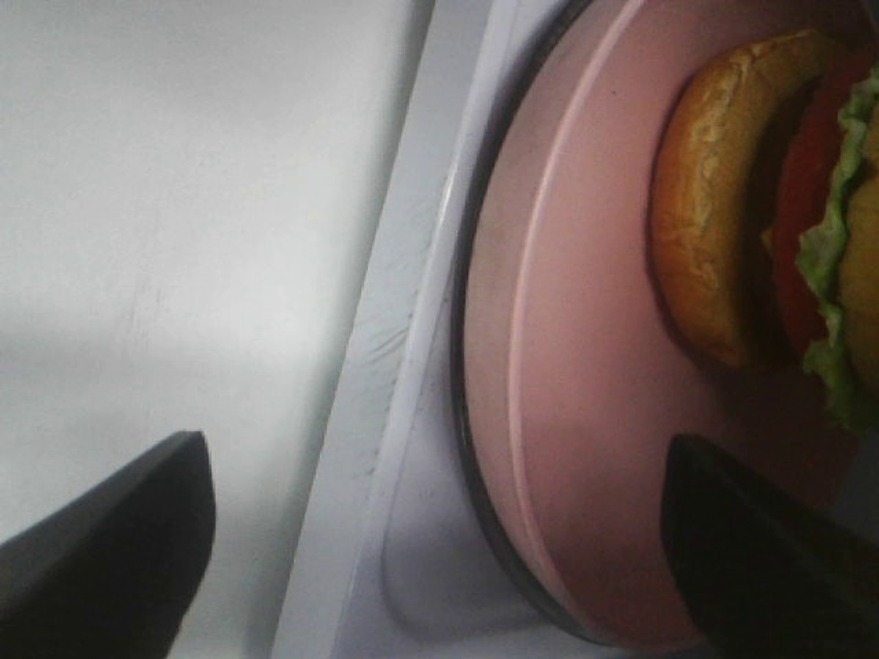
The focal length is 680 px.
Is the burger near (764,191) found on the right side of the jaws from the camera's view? Yes.
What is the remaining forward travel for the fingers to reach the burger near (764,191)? It's 10.5cm.
